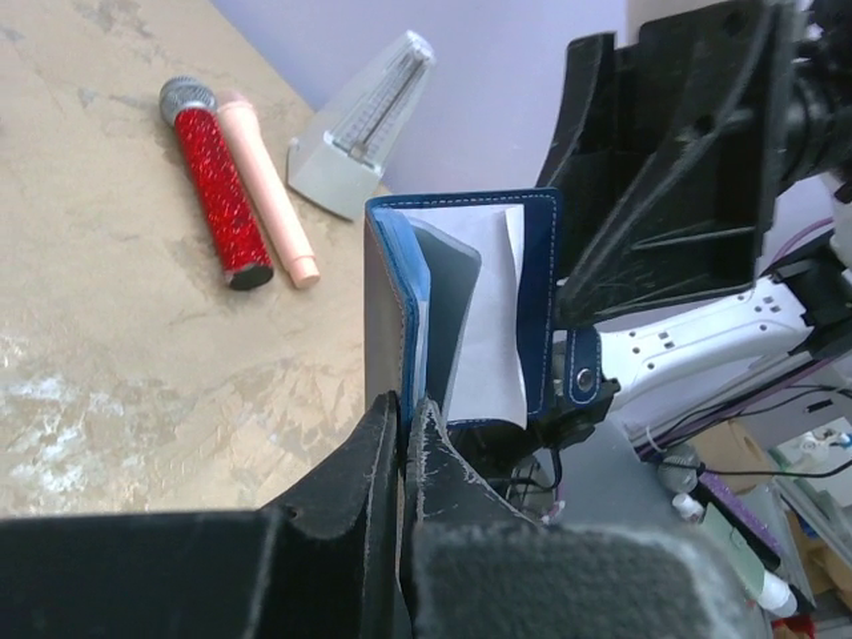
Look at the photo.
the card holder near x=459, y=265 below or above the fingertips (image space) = Above
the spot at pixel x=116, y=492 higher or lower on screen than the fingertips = Lower
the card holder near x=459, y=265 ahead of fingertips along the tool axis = 2.5 in
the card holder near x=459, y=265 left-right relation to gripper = Right
